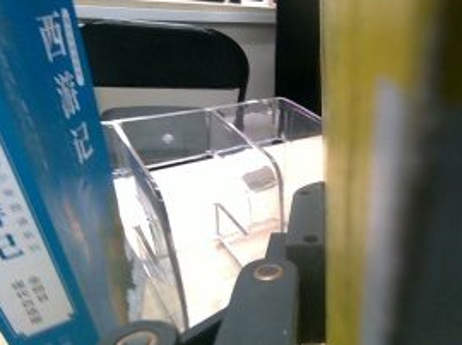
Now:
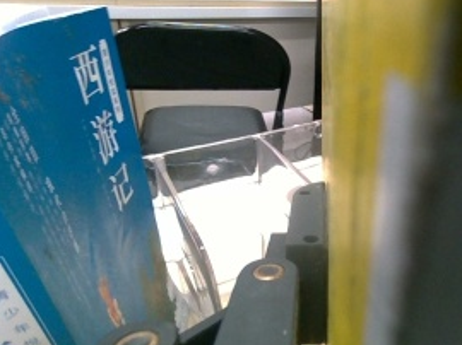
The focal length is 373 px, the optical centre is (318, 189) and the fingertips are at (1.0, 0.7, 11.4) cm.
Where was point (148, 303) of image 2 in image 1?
[106, 252]
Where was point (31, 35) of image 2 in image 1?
out of view
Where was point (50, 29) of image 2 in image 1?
out of view
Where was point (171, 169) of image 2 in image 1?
[129, 135]
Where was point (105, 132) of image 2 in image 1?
[67, 90]
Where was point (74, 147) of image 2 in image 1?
[40, 94]
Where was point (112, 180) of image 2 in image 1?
[73, 133]
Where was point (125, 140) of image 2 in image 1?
[86, 103]
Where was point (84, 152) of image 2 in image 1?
[49, 102]
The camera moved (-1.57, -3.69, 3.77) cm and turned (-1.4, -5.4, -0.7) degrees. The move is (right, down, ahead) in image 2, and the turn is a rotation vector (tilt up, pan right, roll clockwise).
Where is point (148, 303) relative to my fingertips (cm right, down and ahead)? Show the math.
In image 1: (106, 252)
Lens distortion: small
Corrected for the turn = (106, 252) rotated by (1.4, 5.4, 0.7) degrees = (150, 238)
Parallax in y = 238 − 303 = -65 px
Pixels from centre = 238 − 189 = 49 px
Depth = (focal length × move down − pixels from centre × move ahead) / parallax = (373 × (-3.69) − 49 × 3.77) / (-65) = (-1376.37 − 184.73) / (-65) = -1561.1 / (-65) = 24.0 cm
Right of the camera ≈ -11.1 cm
Down from the camera ≈ 7.4 cm
From the fingertips = (right, down, depth) − fingertips = (-11.1, 7.4, 24.0) − (1.0, 0.7, 11.4) = (-12.1, 6.7, 12.6) cm
Between the fingers? no
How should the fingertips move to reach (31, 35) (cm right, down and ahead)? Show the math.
In image 1: out of view, so can't triangulate
Estimated depth ≈ 13.3 cm
Right of the camera ≈ -10.4 cm
Down from the camera ≈ -5.6 cm
From the fingertips = (right, down, depth) − fingertips = (-10.4, -5.6, 13.3) − (1.0, 0.7, 11.4) = (-11.4, -6.3, 1.9) cm
Between the fingers? no
